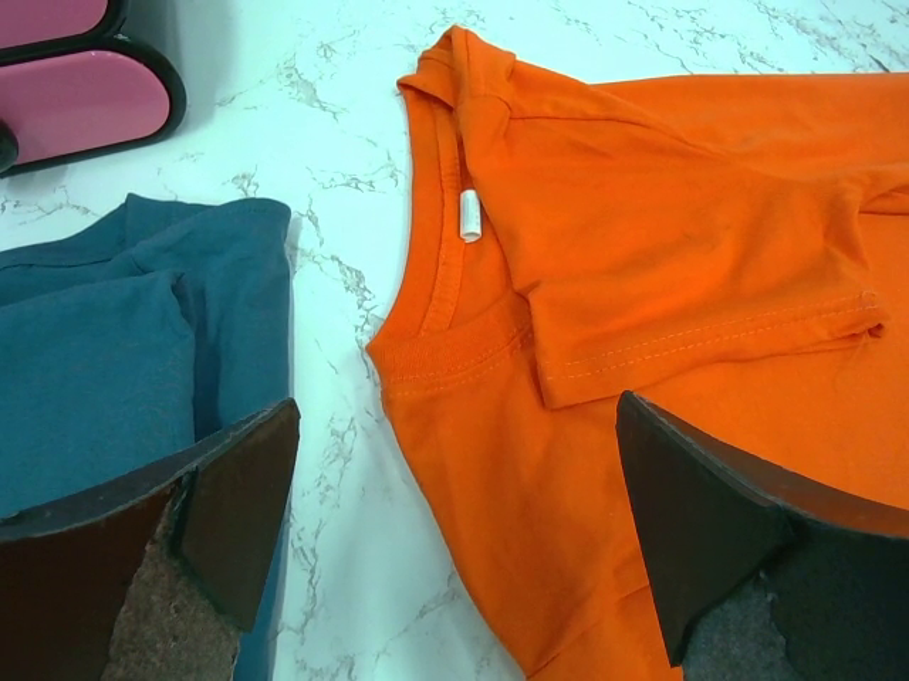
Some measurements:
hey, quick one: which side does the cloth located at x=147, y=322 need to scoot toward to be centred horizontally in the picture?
right
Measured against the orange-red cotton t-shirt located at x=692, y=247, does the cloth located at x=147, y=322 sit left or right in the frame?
left
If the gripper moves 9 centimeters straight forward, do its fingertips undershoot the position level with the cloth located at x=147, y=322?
no
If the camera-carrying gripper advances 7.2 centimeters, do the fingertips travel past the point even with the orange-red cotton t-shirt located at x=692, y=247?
no
